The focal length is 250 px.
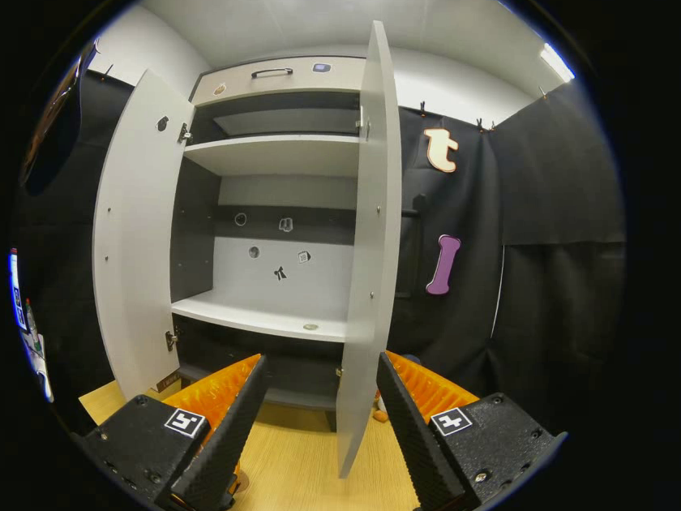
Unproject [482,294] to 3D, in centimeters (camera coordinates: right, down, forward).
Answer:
(76.4, 21.1, 111.7)

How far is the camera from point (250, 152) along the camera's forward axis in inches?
20.73

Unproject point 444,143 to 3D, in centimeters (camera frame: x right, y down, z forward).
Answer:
(60.1, -72.5, 113.1)

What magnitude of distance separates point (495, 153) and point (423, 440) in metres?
1.627

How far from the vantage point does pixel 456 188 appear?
3.723 feet

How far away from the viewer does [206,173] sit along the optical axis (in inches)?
25.44

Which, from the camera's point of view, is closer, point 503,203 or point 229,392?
point 229,392

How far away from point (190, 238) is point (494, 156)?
1611 mm

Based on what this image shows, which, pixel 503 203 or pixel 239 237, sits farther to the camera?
pixel 503 203

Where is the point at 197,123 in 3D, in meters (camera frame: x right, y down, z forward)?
(-0.395, -0.452, 0.506)

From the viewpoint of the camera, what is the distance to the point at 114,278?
1.020ft

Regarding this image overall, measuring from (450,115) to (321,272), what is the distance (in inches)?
53.89

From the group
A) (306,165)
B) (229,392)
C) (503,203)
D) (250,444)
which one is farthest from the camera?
(503,203)

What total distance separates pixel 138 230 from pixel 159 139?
25.6cm

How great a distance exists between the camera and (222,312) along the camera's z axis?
1.770 ft

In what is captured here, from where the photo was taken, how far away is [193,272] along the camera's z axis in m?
0.645

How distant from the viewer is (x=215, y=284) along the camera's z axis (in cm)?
77.0

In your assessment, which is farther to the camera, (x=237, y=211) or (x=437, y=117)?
(x=437, y=117)

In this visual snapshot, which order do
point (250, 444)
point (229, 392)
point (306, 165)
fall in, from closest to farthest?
point (229, 392) < point (250, 444) < point (306, 165)

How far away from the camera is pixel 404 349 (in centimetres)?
112.5

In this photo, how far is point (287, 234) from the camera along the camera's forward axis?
762mm

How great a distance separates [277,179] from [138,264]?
0.527m

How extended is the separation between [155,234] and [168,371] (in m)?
0.408
